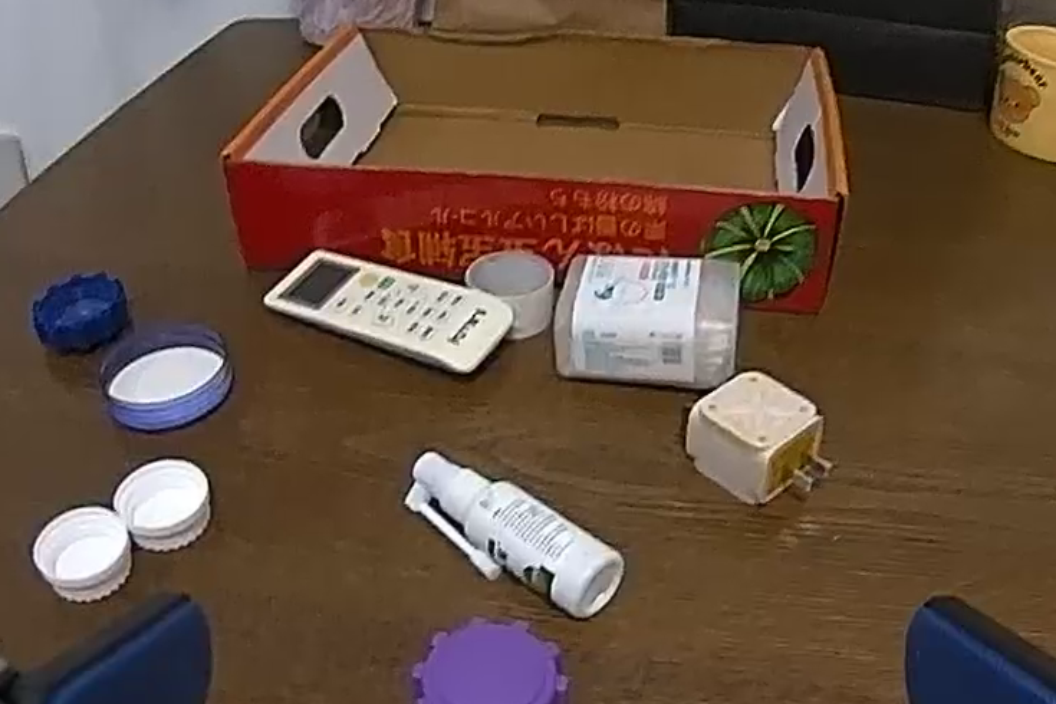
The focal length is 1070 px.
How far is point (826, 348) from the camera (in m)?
0.533
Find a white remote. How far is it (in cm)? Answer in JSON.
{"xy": [391, 308], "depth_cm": 52.2}
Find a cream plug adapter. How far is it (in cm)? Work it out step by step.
Pixel: (753, 437)
Endpoints: (699, 399), (820, 480)
Size in pixels = sqrt((820 - 699)^2 + (480 - 399)^2) = 146 px
True size ≈ 6.2 cm
Distance = focal length * true size / size in pixels = 1070 * 6.2 / 146 = 45.4 cm
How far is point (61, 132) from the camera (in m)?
1.131
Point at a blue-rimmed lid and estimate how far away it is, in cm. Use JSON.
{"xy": [165, 375], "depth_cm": 50.2}
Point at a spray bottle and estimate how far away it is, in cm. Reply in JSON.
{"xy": [516, 535], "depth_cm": 39.3}
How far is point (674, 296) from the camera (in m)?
0.488
